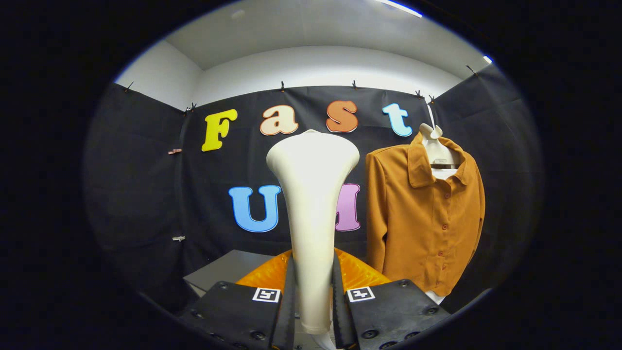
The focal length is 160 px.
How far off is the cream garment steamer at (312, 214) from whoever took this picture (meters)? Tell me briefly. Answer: The camera sees the cream garment steamer at (312, 214) at a depth of 0.114 m.
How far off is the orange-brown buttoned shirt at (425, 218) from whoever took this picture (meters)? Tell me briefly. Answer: The camera sees the orange-brown buttoned shirt at (425, 218) at a depth of 0.323 m.
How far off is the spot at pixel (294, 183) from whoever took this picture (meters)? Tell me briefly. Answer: The camera sees the spot at pixel (294, 183) at a depth of 0.120 m.
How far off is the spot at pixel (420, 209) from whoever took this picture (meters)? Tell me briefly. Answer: The camera sees the spot at pixel (420, 209) at a depth of 0.328 m.
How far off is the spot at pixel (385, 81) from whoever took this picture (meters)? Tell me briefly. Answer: The camera sees the spot at pixel (385, 81) at a depth of 0.970 m.
